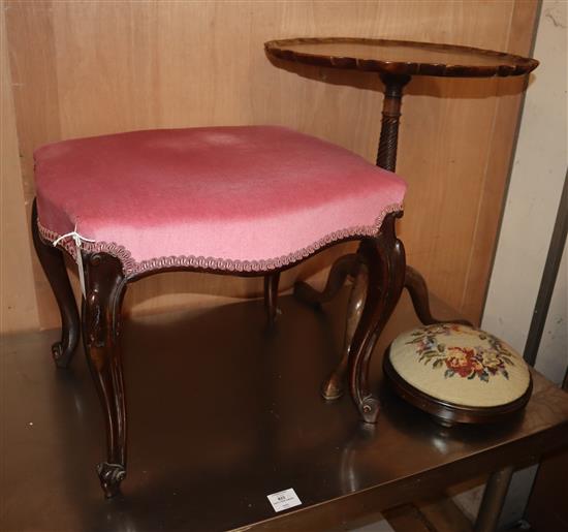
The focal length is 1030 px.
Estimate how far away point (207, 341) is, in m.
1.847
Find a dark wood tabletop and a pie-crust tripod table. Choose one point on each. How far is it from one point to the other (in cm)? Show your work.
Dark wood tabletop: at (401, 58), depth ≈ 155.3 cm
Pie-crust tripod table: at (395, 81), depth ≈ 161.3 cm
Gap across the image ≈ 2.4 cm
Depth gap = 161.3 - 155.3 = 6.0 cm
Total distance = √(gap across the image² + depth gap²) = √(2.4² + 6.0²) = 6.5 cm
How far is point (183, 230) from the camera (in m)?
1.304
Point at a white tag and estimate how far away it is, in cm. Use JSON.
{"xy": [81, 270], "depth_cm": 129.8}
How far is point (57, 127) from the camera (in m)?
1.669
